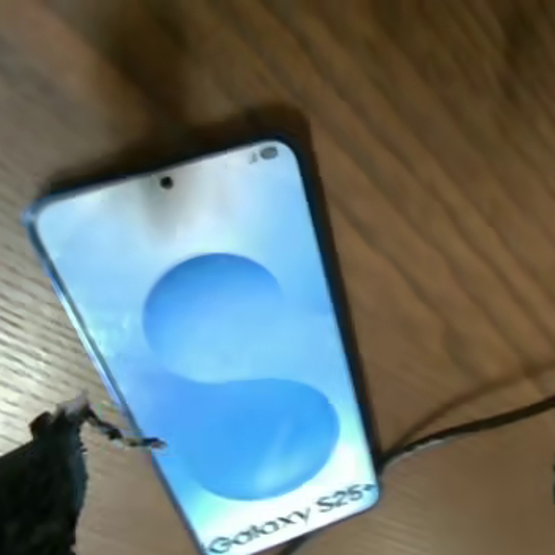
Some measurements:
how far from the phone at (218, 347) are the gripper tips right now
In cm, please. Return JSON.

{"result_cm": 7.8}

